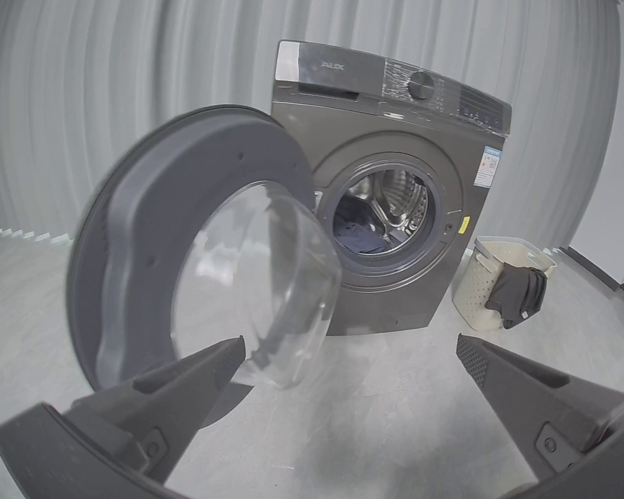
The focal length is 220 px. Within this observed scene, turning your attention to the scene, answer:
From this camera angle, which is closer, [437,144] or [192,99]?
[437,144]

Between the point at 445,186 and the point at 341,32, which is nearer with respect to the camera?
the point at 445,186

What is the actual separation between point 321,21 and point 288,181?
0.849 meters

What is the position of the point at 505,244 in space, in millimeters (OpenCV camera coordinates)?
(906, -4, 818)

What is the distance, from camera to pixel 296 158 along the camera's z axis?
320 mm

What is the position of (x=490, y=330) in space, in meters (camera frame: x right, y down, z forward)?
(0.770, 0.387, 0.776)

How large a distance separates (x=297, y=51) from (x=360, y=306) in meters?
0.688

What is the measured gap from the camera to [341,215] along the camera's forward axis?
858mm

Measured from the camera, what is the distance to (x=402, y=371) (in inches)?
26.23

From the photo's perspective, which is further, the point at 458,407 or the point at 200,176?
the point at 458,407

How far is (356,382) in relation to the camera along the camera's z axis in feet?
2.106

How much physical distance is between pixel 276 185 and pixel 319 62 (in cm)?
26.9

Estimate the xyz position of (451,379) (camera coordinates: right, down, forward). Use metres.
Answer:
(0.460, 0.465, 0.620)

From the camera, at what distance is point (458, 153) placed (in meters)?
0.431

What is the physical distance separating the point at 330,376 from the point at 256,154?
0.672 m

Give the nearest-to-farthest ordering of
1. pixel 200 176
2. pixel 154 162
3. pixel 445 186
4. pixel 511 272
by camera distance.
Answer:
pixel 154 162, pixel 200 176, pixel 445 186, pixel 511 272

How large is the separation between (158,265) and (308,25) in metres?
1.044

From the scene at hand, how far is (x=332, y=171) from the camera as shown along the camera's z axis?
468mm

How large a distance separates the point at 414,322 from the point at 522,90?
4.661 feet

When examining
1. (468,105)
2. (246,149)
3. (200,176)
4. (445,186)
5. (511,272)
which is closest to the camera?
(200,176)

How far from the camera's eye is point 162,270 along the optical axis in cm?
16.4

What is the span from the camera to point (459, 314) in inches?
34.40

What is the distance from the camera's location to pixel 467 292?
821 mm
